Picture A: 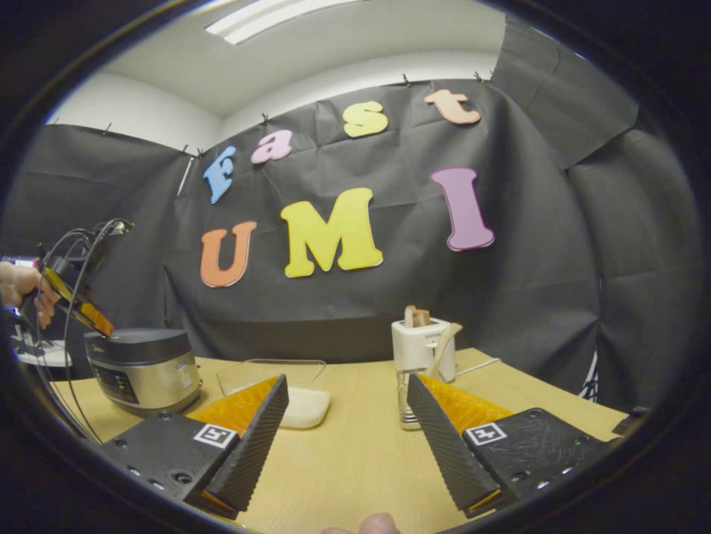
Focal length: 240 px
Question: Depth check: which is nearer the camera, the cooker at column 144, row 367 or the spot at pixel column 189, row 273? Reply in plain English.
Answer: It looks like the cooker at column 144, row 367 is nearer.

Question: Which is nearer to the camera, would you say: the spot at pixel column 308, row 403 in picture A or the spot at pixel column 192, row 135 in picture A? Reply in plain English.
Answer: The nearer one is the spot at pixel column 308, row 403 in picture A.

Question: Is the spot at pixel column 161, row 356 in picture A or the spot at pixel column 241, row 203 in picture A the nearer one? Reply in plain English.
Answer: The spot at pixel column 161, row 356 in picture A is closer.

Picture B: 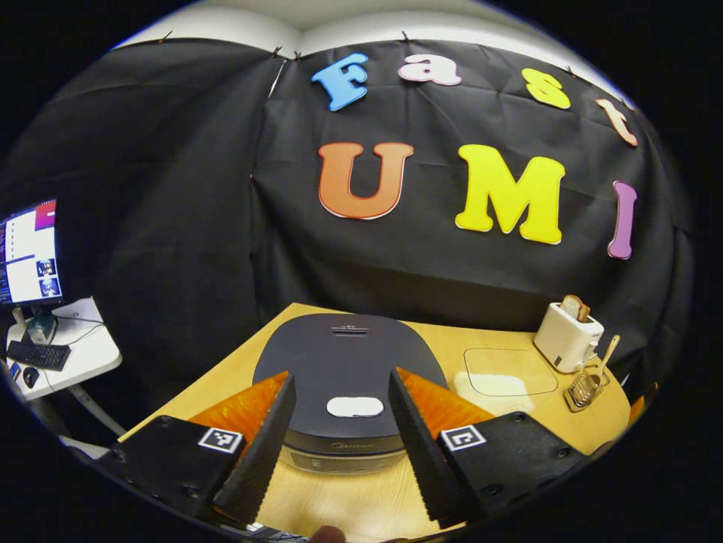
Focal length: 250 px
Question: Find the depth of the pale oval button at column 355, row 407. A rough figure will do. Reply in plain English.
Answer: The pale oval button at column 355, row 407 sits about 167 mm away.

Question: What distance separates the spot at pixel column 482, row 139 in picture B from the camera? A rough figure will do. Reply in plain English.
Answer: 520 mm from the camera.

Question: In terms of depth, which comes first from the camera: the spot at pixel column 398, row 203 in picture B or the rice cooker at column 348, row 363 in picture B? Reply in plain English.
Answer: The rice cooker at column 348, row 363 in picture B is in front.

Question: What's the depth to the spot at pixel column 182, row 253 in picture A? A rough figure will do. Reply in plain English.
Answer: I'd estimate 1014 mm.

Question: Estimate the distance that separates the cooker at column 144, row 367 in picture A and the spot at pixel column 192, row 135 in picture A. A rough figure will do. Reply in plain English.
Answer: ~2250 mm

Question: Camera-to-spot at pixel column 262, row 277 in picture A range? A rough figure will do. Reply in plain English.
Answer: About 865 mm from the camera.

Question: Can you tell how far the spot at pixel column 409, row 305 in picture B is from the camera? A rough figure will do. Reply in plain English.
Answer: Somewhere near 732 mm.

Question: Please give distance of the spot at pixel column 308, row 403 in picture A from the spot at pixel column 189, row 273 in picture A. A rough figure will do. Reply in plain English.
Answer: Estimated: 942 mm.

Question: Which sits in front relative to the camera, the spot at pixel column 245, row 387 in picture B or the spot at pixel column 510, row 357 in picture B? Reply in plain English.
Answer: The spot at pixel column 245, row 387 in picture B.

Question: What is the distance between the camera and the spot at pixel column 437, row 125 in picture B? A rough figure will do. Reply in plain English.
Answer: Around 572 mm.

